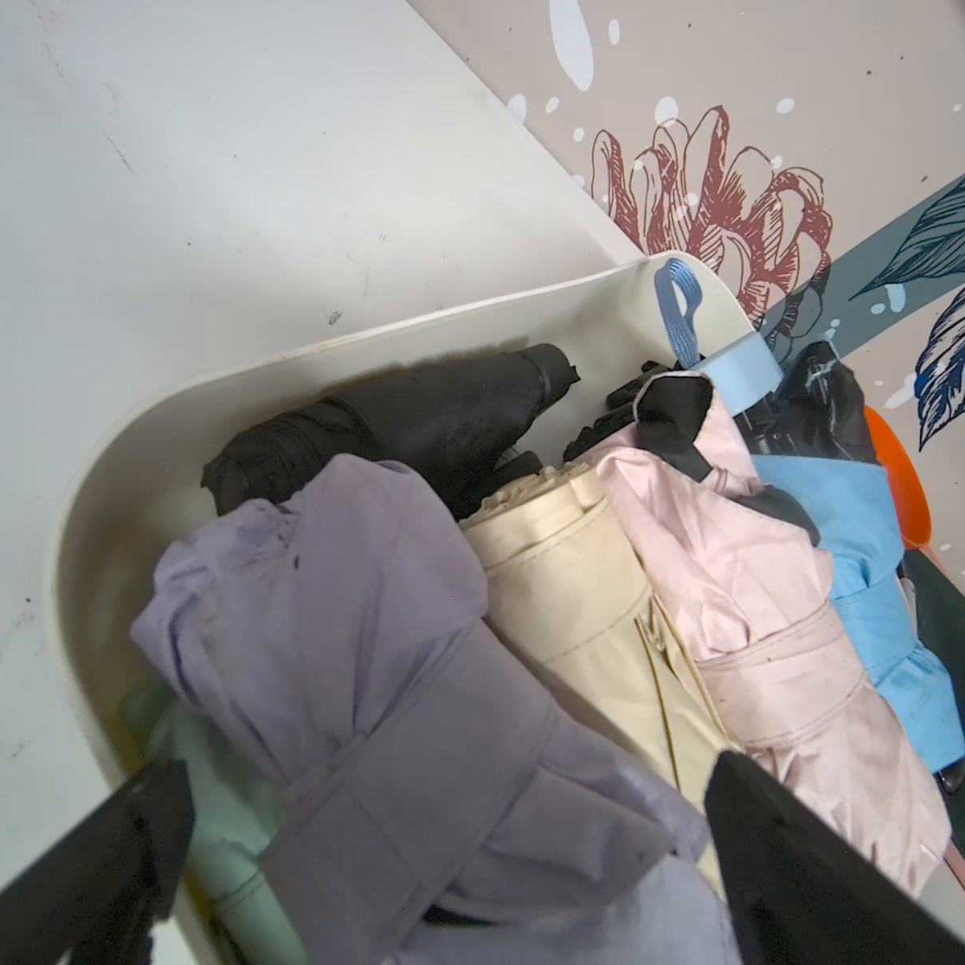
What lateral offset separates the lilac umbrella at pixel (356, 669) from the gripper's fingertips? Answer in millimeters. Left by 19 mm
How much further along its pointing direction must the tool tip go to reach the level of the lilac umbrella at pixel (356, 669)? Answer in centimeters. 1.8 cm
